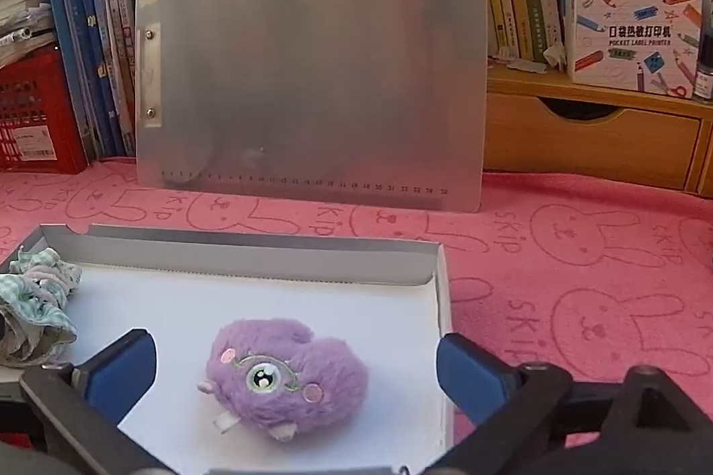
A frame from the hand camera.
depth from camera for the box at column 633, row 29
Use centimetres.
31.5
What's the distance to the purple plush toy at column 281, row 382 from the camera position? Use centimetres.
21.4
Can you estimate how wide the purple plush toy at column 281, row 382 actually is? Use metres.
0.074
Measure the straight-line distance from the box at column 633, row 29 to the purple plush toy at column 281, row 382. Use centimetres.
36.7
